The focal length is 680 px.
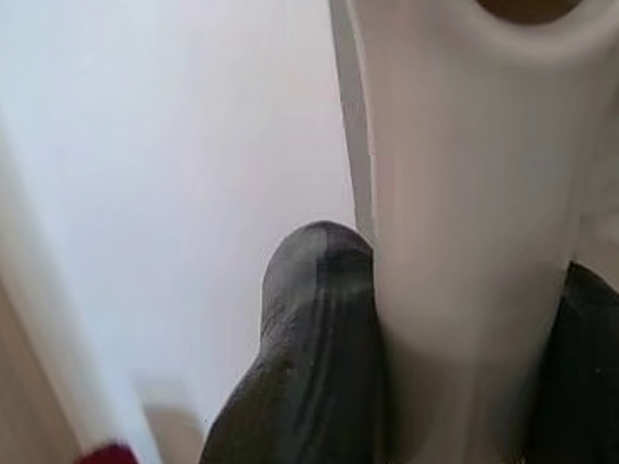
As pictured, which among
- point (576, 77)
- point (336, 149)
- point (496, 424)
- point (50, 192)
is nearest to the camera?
point (576, 77)

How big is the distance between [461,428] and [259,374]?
2.4 centimetres

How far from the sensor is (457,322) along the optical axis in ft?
0.221

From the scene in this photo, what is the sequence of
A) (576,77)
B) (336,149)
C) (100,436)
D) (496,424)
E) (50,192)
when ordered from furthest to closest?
1. (100,436)
2. (50,192)
3. (336,149)
4. (496,424)
5. (576,77)

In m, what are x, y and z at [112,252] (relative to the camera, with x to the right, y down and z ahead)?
(-0.226, 0.024, 0.822)

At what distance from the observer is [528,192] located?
0.059 m

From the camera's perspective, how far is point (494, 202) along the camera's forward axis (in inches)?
2.35

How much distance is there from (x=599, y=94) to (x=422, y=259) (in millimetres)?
23

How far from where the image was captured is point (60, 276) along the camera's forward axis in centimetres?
86.6

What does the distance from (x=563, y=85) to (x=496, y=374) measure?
3.2 centimetres

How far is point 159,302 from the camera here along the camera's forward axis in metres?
0.835

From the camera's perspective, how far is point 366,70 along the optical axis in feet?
0.197

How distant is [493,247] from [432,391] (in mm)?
21

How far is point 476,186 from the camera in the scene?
5.9 centimetres

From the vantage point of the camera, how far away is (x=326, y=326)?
0.072 m

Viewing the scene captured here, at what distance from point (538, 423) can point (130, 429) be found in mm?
957

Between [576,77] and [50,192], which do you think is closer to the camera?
[576,77]

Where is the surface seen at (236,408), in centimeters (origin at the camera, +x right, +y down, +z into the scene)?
(-0.7, 1.8, 7.1)

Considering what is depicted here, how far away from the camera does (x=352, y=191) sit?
671 mm

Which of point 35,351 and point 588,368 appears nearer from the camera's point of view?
point 588,368

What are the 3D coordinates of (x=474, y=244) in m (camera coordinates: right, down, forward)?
(0.016, 0.001, 0.062)

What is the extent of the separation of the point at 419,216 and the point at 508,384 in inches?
0.93
